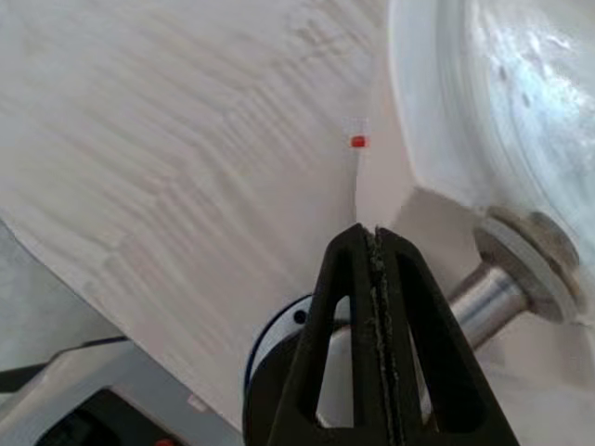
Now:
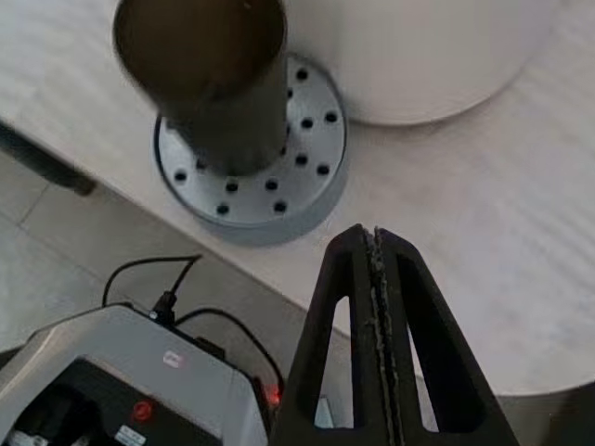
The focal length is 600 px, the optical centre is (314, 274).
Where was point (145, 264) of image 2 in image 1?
hidden
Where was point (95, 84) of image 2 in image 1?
[171, 258]
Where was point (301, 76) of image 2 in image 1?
hidden
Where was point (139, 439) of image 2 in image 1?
out of view
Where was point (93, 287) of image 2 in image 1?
hidden
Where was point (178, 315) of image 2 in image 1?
hidden
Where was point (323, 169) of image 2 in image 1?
hidden
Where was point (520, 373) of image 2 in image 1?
out of view
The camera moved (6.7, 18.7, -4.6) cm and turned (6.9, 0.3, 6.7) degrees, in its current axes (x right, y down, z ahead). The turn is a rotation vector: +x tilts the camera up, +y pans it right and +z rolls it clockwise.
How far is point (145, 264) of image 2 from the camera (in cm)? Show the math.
In image 1: hidden, so can't triangulate
Depth ≈ 119.1 cm
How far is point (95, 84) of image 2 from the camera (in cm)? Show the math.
In image 1: (171, 258)
Lens distortion: small
Corrected for the turn = (171, 258) rotated by (-6.9, -0.3, -6.7) degrees = (170, 347)
Parallax in y = 347 - 84 = 263 px
Pixels from centre = 347 - 274 = 73 px
Depth = (focal length · move down - pixels from centre · move ahead) / parallax = (600 · 18.7 - 73 · (-4.6)) / 263 = (11220 - (-335.8)) / 263 = 11555.8 / 263 = 43.9 cm
